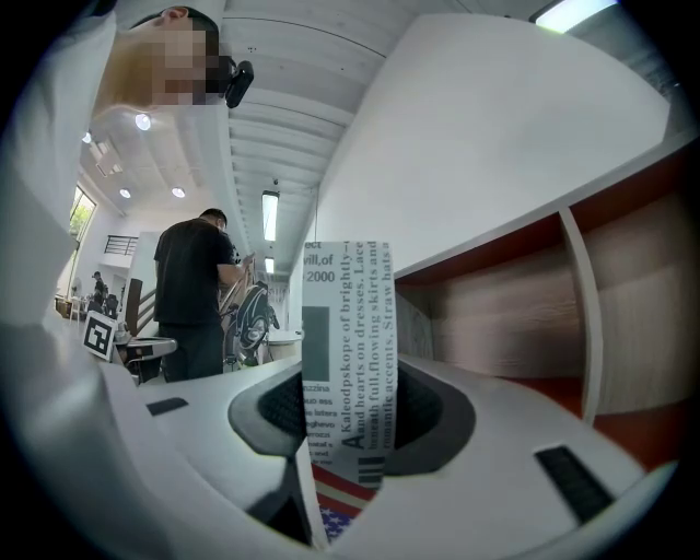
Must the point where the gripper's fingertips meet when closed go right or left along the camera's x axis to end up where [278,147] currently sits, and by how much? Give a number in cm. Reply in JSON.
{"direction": "left", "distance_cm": 80.8}

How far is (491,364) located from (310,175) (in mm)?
2377

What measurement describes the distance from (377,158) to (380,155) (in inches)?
0.79

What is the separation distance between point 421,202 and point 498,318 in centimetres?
37.7

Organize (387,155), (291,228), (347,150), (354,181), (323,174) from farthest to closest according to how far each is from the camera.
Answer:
(291,228)
(323,174)
(347,150)
(354,181)
(387,155)

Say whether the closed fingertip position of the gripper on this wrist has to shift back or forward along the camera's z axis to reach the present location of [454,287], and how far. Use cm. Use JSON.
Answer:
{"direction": "forward", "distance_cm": 22.9}

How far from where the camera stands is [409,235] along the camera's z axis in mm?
501

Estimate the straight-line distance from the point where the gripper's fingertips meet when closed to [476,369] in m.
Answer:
0.334

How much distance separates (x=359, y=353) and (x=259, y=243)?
4.320 metres

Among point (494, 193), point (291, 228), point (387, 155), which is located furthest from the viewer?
point (291, 228)

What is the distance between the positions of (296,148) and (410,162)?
1643 mm

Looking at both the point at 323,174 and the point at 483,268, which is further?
the point at 323,174

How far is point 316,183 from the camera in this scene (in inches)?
80.87

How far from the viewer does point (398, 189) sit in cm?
55.9

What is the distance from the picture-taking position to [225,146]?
1.204 metres

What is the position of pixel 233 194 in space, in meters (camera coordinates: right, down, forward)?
(-1.709, -1.179, 1.934)

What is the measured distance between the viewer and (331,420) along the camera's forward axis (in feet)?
0.210

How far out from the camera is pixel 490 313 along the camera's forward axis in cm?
25.6

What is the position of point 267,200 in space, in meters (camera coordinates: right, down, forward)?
(-1.035, -0.919, 1.786)

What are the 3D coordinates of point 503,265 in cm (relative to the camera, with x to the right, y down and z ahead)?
(27.5, -1.9, 23.7)

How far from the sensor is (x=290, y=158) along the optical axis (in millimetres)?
1625

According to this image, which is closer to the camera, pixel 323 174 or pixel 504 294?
pixel 504 294

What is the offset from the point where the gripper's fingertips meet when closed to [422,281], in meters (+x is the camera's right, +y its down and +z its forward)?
(0.164, -0.040, 0.245)

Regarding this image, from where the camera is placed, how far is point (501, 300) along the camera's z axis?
24.0 cm

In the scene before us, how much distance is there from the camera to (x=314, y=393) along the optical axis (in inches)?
2.62

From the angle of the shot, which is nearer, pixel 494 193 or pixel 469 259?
pixel 469 259

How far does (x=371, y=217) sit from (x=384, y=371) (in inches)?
28.80
